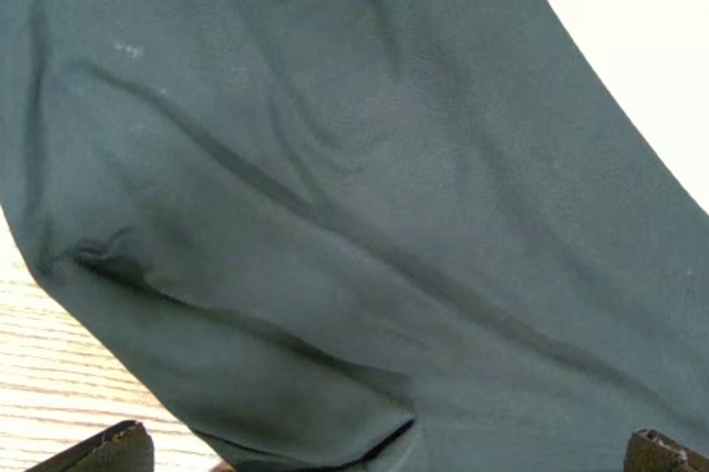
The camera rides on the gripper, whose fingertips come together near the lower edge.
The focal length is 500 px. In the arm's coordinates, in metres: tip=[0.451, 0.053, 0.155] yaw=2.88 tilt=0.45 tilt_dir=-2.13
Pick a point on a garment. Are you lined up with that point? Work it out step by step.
Garment: at (353, 215)
Going straight down, the gripper lands at: (343, 331)
Gap right in the picture ~ 0.004 m
Gap up in the picture ~ 0.059 m
Picture right, in the arm's axes = (cos(yaw), sin(yaw)) = (cos(2.88), sin(2.88)) = (-0.966, 0.259)
Picture up, in the arm's axes = (-sin(yaw), cos(yaw)) = (-0.259, -0.966)
Move = gap right * picture right + gap up * picture up = 0.004 * (-0.966, 0.259) + 0.059 * (-0.259, -0.966) = (-0.019, -0.056) m
New position = tip + move = (0.451, 0.053) + (-0.019, -0.056) = (0.432, -0.003) m
Length of the move = sqrt((-0.019)**2 + (-0.056)**2) = 0.059 m
Lined up (within 0.02 m)? 0.059 >= 0.02, so no
